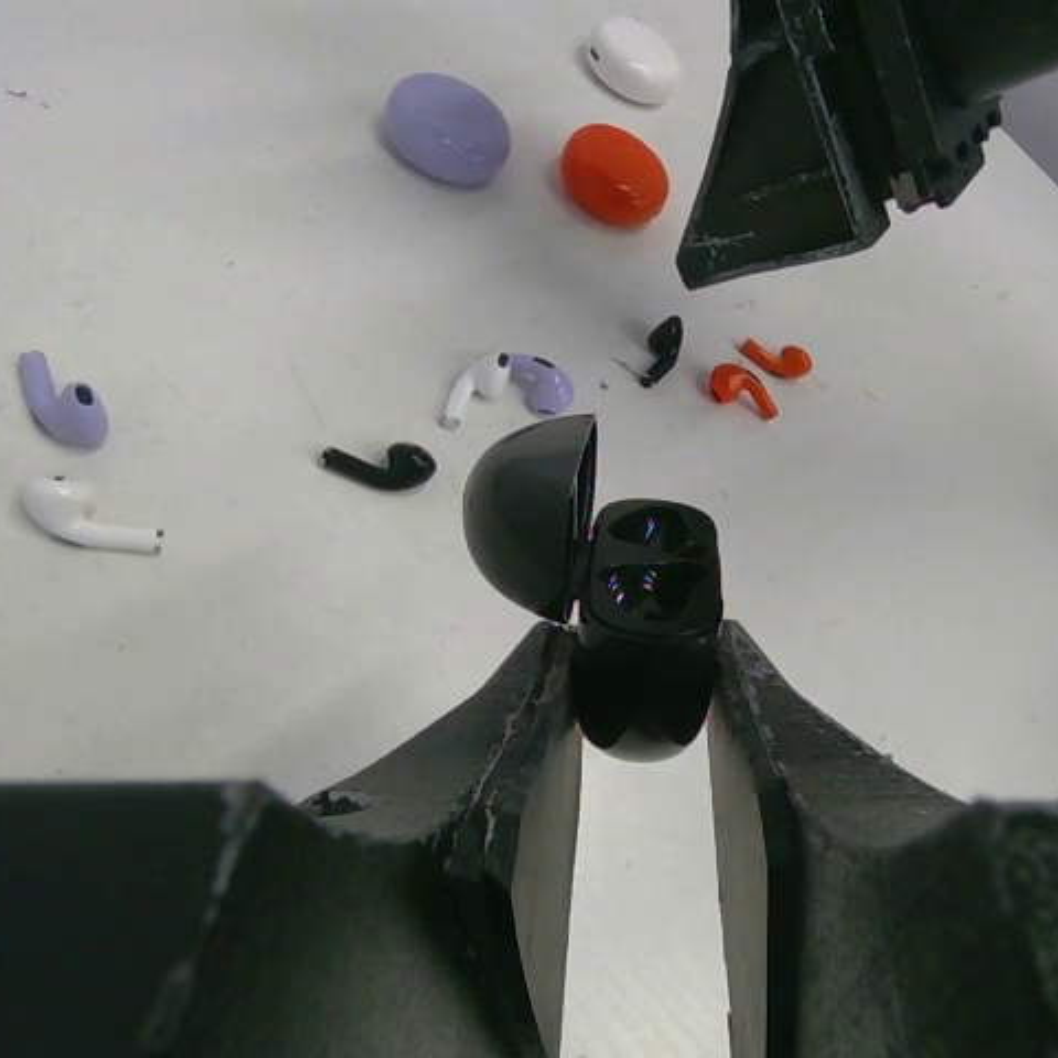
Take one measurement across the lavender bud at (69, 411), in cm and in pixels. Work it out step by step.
Actual size ≈ 2.8 cm
Edges: (18, 377), (104, 435)
Size in pixels = √((104 - 18)² + (435 - 377)²) = 104 px
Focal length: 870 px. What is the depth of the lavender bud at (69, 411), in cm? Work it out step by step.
Depth = focal length · actual size / size in pixels = 870 · 2.8 / 104 = 23.4 cm
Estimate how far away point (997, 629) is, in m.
0.358
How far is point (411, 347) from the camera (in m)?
0.292
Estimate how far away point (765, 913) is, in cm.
6.9
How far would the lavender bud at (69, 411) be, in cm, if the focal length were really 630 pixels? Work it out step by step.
Depth = focal length · actual size / size in pixels = 630 · 2.8 / 104 = 17.0 cm
